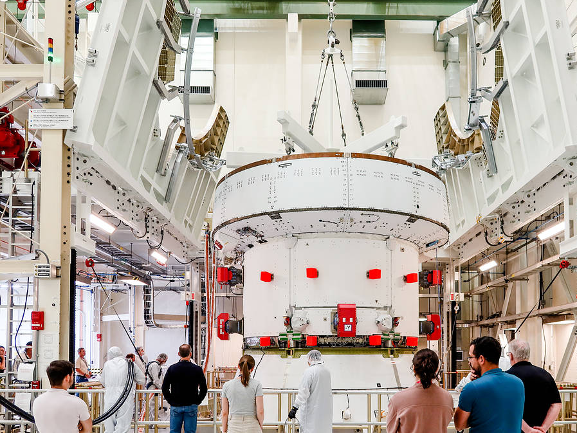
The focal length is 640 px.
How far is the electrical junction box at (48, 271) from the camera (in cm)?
778.9
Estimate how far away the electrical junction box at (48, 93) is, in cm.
809.4
